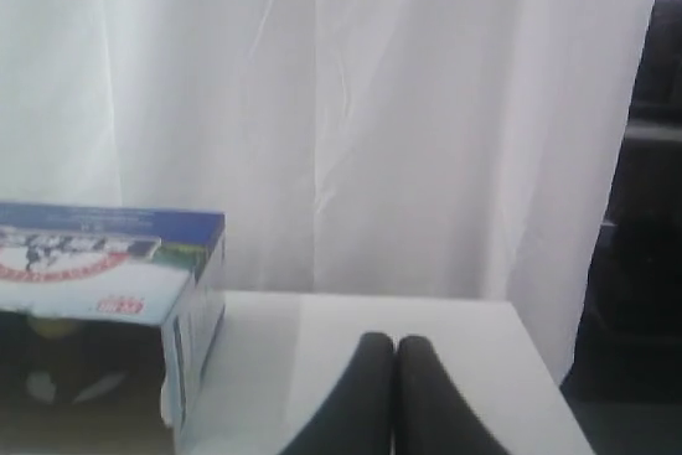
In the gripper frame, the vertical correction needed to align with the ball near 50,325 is 160 millimeters down.
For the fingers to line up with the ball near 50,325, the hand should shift 250 millimeters to the left.
